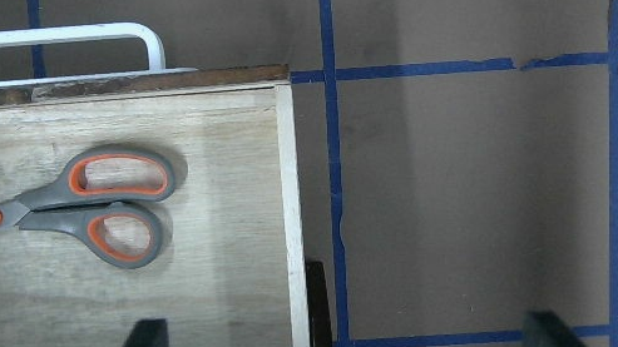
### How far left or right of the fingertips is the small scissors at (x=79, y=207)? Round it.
15 cm left

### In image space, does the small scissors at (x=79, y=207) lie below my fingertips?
no

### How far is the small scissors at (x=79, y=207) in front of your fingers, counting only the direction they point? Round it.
21 cm

